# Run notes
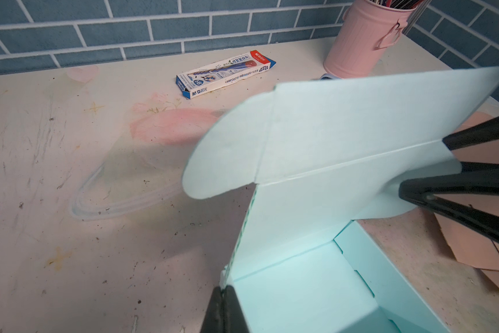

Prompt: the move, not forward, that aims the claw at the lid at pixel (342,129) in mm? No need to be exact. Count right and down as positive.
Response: [+52, -69]

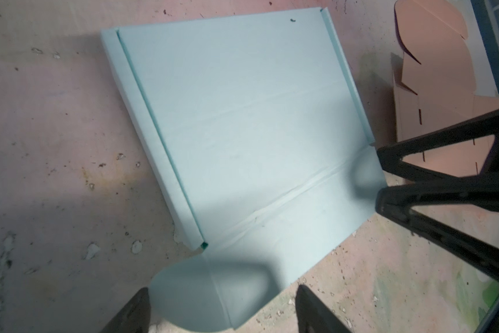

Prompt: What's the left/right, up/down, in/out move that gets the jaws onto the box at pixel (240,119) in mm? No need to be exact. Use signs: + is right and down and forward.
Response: [+12, -68, +49]

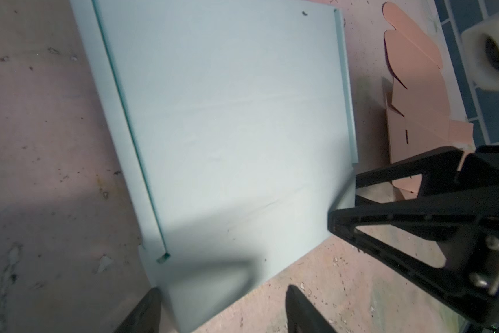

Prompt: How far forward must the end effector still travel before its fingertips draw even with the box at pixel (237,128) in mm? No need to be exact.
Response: 39

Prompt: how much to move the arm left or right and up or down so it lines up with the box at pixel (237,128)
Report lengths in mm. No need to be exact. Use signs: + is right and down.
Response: [+9, -66]

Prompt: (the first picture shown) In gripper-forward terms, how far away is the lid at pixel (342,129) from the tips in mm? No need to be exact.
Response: 21

